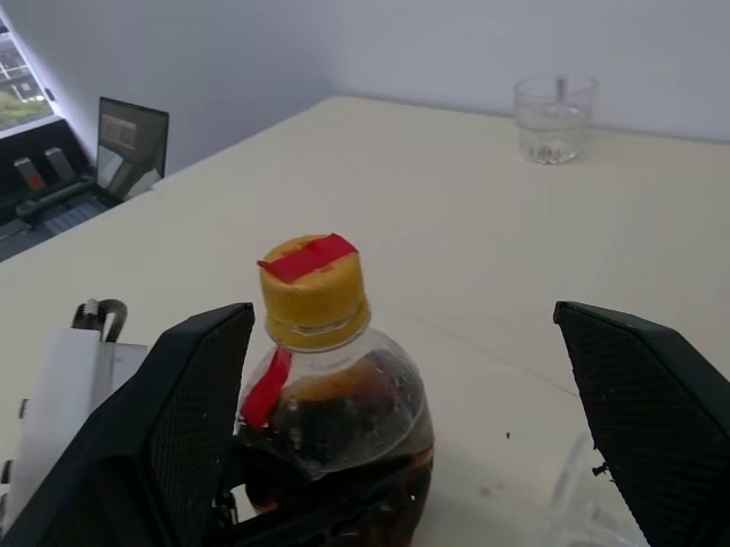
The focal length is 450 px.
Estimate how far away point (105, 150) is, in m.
0.951
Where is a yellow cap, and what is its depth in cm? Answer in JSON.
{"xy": [310, 286], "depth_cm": 11.1}
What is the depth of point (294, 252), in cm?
12.1
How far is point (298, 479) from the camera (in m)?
0.132
